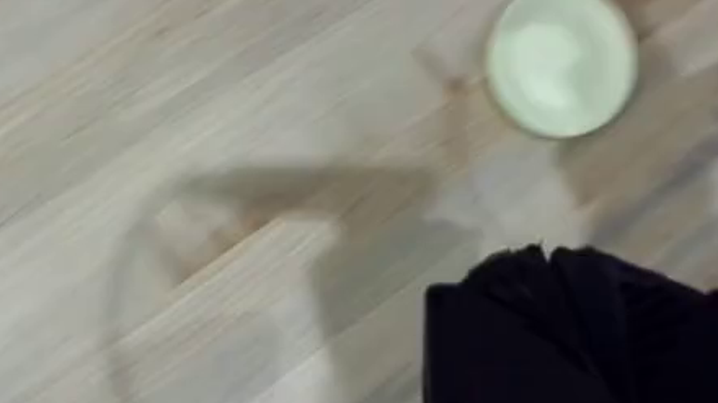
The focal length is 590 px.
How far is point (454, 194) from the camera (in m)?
0.434
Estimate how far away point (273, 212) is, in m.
0.410
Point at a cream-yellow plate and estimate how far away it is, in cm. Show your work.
Position in the image: (563, 44)
Edge pixels: (487, 61), (637, 61)
Apparent size = 637 - 487 = 150 px
Real size ≈ 11.8 cm
Distance from the camera = focal length · real size / apparent size = 590 · 11.8 / 150 = 46.4 cm
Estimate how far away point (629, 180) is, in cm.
46.0
